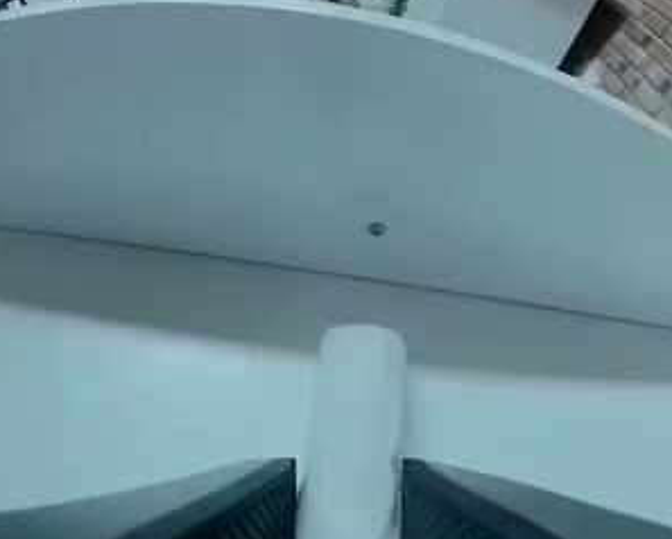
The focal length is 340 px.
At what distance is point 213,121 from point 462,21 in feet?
3.973

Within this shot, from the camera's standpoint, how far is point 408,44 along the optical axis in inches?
3.18

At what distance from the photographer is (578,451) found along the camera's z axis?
137mm

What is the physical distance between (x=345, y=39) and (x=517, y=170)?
70mm

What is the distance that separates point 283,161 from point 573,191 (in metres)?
0.107

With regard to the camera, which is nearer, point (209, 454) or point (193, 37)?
point (193, 37)

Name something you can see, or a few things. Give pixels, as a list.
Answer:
- small white roll (360, 458)

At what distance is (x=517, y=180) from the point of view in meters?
0.111

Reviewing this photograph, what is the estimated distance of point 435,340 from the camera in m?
0.162

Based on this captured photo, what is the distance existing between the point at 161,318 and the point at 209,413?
50 millimetres

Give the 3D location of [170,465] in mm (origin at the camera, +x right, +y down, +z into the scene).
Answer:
(-66, 76, 116)

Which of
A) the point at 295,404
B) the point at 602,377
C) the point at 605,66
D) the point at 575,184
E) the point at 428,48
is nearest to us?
the point at 428,48

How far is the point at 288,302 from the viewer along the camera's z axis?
0.162 meters

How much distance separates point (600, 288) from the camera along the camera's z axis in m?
0.159

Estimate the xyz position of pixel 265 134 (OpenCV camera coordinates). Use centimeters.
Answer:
(-2.3, -4.4, 10.9)

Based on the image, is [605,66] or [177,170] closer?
[177,170]

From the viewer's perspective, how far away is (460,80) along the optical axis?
0.087 metres

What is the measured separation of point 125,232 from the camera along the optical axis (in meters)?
0.159
